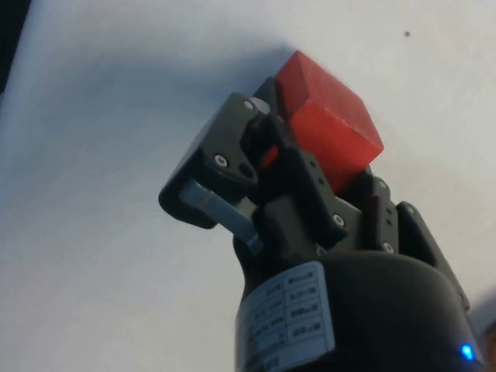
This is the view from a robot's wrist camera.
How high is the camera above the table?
approx. 231 mm
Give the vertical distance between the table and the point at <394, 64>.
approx. 0 mm
